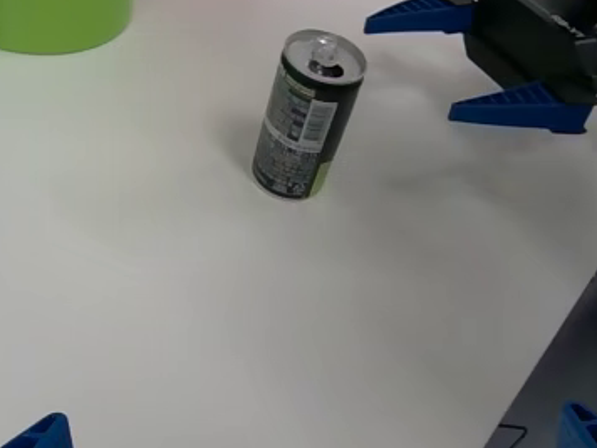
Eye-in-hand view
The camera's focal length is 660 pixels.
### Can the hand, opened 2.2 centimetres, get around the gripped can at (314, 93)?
No.

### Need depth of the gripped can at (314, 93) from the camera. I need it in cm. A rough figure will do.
39 centimetres.

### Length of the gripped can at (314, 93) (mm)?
110 millimetres.

